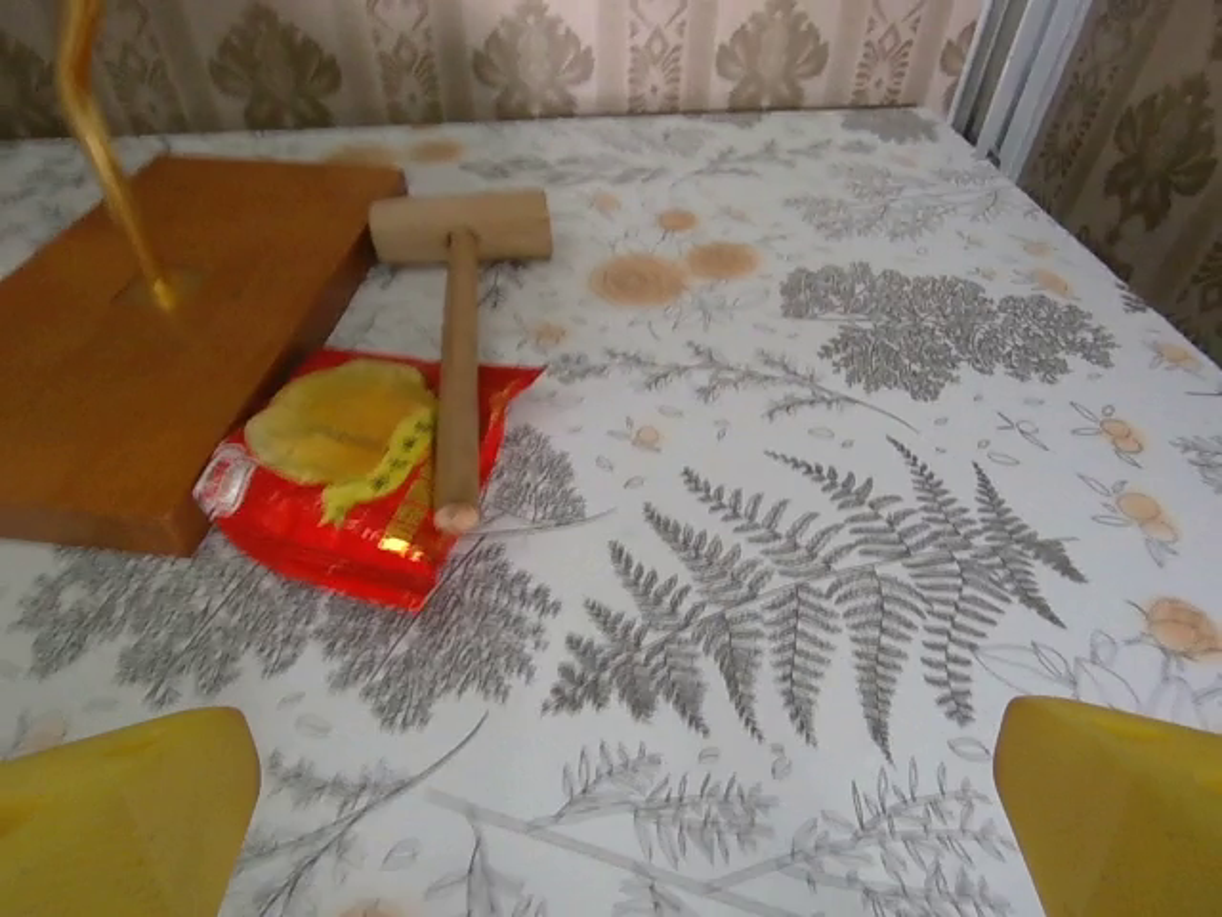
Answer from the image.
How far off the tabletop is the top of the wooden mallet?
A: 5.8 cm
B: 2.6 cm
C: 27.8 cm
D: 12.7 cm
B
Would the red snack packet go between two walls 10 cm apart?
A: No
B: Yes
B
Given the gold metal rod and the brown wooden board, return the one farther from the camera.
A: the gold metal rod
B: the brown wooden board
A
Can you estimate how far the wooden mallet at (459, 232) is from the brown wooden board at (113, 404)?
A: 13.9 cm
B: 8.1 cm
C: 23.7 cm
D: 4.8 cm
A
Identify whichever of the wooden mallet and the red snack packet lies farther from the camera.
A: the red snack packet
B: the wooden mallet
B
